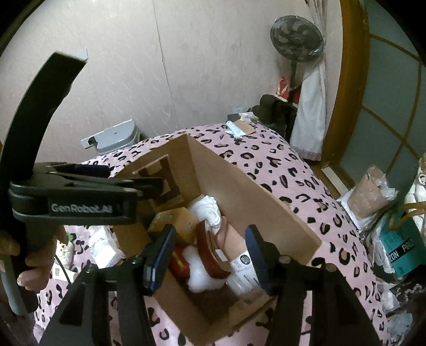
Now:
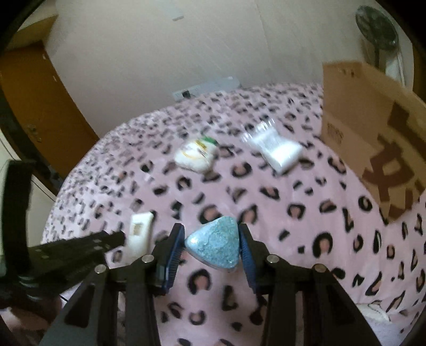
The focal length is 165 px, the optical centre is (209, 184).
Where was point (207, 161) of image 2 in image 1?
[67, 258]
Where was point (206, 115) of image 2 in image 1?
hidden
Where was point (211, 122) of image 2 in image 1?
hidden
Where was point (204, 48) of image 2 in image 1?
[105, 92]
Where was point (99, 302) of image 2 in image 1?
on the gripper
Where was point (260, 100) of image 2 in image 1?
hidden
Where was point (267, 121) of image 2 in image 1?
hidden
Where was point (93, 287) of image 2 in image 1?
on the gripper
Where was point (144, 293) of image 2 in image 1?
on the gripper
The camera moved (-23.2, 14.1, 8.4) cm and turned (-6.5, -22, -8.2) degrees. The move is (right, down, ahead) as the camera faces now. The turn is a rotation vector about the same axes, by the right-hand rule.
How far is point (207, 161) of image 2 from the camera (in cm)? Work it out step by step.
Same point in image 1: (67, 258)
Lens distortion: too large to triangulate
Depth ≈ 29.3 cm
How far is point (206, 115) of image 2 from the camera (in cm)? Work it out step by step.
Same point in image 1: hidden, so can't triangulate
Depth ≈ 47.1 cm
